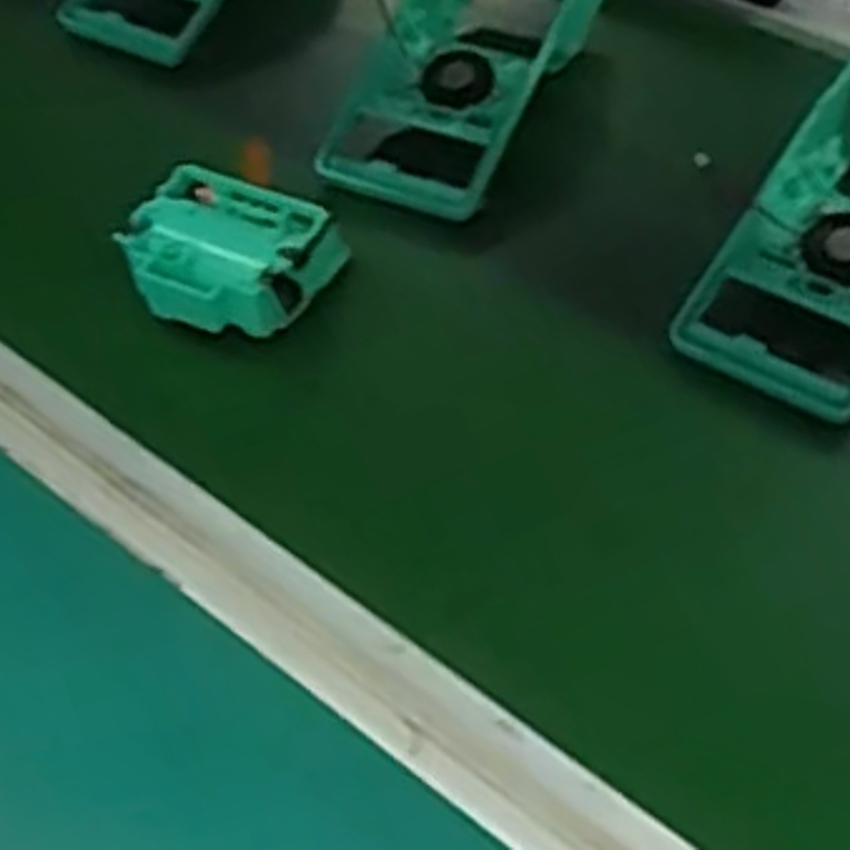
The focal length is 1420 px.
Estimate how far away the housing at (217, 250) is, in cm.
58.7
